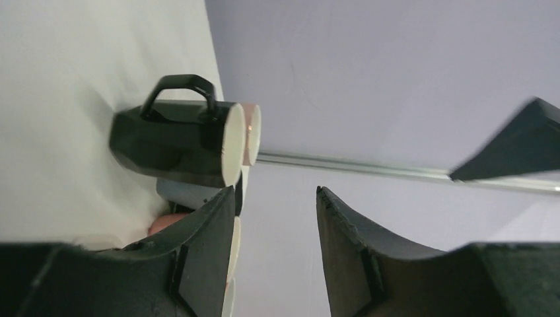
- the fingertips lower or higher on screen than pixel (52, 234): higher
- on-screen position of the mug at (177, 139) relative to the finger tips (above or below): above
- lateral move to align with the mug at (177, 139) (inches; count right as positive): -3
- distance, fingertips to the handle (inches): 5
